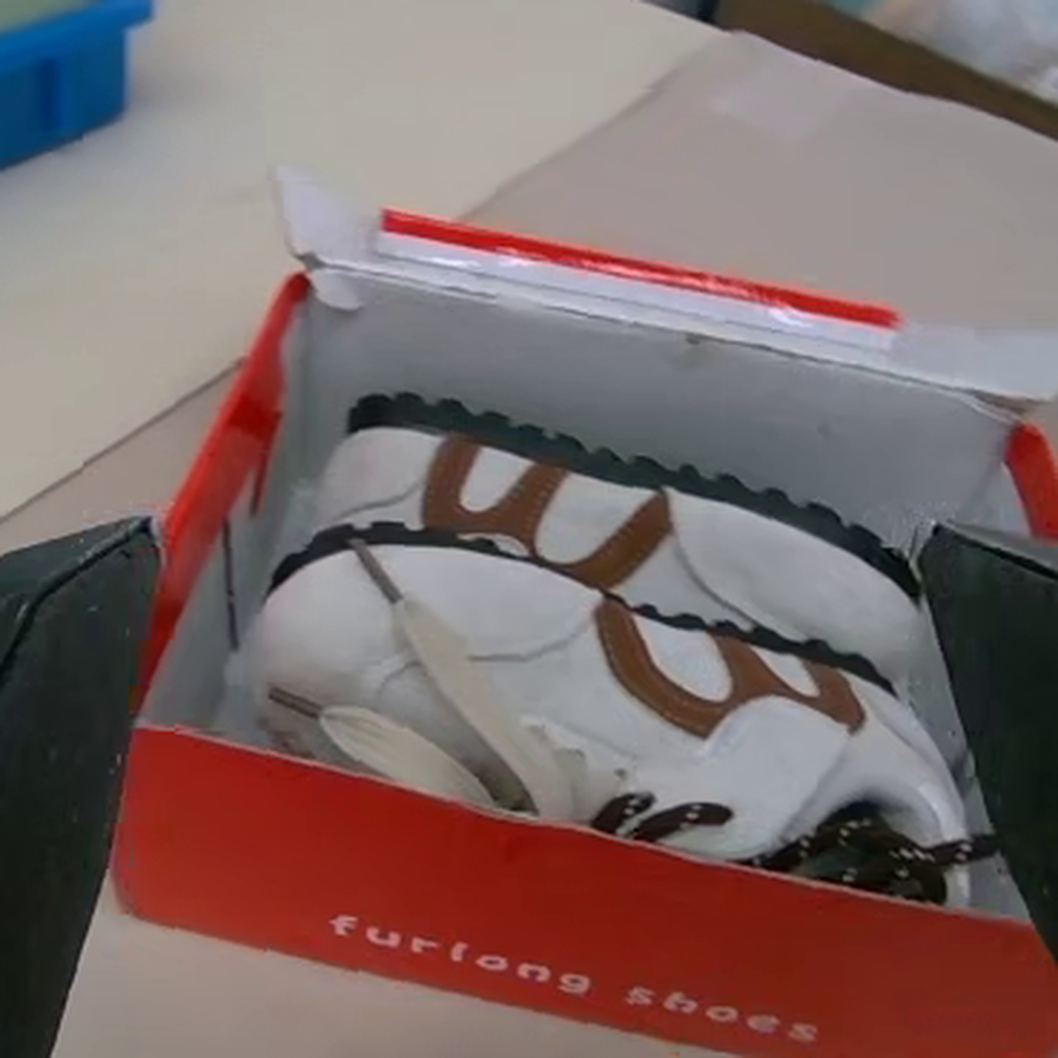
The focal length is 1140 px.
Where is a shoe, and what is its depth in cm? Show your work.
Pixel: (485, 680)
Opposite edges: (263, 609), (965, 823)
Apparent size = sqrt((965 - 263)**2 + (823 - 609)**2) = 734 px
Physical size ~ 15.4 cm
Depth = focal length * physical size / apparent size = 1140 * 15.4 / 734 = 23.9 cm
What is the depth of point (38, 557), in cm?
8.4
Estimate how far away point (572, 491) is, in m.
0.286
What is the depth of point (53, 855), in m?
0.075
